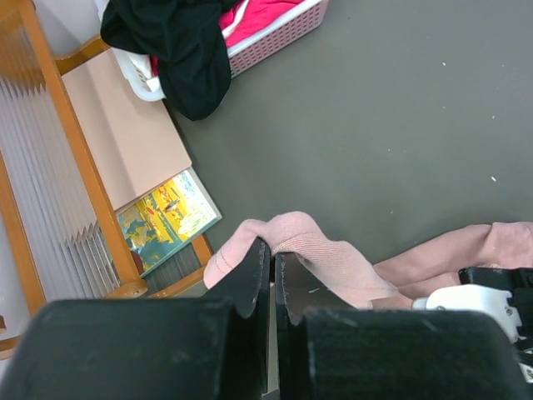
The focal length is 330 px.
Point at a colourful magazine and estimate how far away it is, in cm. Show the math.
Pixel: (176, 212)
Edges: (147, 195), (184, 246)
Span in the image = sqrt((184 - 147)^2 + (246 - 195)^2) = 63 px
Actual span ≈ 10.0 cm
Depth = focal length * actual span / span in the image = 330 * 10.0 / 63 = 52.4 cm
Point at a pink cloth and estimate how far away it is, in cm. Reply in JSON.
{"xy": [428, 267], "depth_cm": 43.6}
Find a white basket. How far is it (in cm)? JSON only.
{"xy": [298, 21], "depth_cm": 47.9}
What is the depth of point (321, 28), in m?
0.54
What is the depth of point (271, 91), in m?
0.54
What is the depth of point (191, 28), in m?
0.40
